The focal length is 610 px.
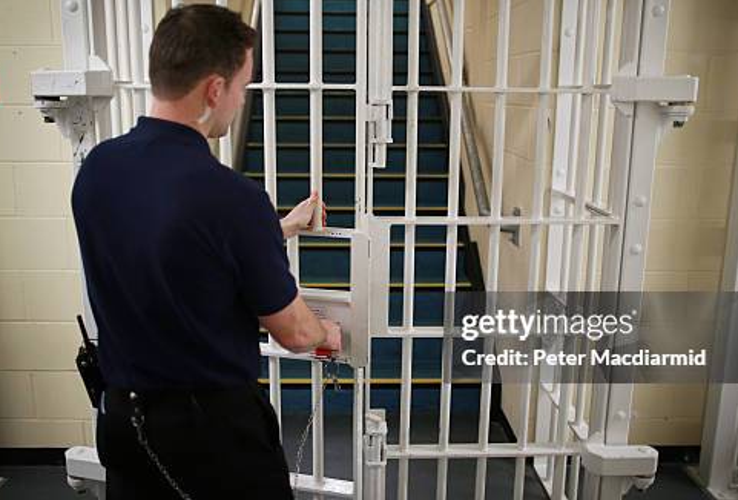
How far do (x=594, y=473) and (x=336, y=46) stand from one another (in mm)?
3337

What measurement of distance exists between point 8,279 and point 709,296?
9.67 feet

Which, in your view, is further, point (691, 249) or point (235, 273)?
point (691, 249)

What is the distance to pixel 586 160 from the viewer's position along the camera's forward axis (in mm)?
1866

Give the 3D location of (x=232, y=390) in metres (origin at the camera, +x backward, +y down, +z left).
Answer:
(-1.31, 0.30, 0.29)

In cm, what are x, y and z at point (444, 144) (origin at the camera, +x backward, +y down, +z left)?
(-355, -61, -44)

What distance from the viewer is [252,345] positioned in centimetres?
134

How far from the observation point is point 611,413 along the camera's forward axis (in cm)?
180

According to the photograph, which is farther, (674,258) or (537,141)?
(674,258)

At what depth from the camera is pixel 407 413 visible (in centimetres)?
190

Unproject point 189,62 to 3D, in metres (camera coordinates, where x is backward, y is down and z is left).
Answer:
(-1.18, -0.37, 0.35)

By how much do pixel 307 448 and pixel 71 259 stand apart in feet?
4.31

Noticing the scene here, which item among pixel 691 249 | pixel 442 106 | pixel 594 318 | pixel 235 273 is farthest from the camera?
pixel 442 106

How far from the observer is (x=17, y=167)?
247cm

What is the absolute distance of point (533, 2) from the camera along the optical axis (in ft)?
8.41

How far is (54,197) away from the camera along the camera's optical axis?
2507mm

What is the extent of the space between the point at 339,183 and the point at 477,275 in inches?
37.5

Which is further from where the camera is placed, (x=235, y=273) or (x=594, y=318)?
(x=594, y=318)

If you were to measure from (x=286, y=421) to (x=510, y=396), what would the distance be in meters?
1.08

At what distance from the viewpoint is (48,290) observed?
102 inches

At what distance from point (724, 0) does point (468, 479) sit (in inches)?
87.1

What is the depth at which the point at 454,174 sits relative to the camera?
5.81ft

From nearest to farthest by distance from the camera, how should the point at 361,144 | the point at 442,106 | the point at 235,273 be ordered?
1. the point at 235,273
2. the point at 361,144
3. the point at 442,106
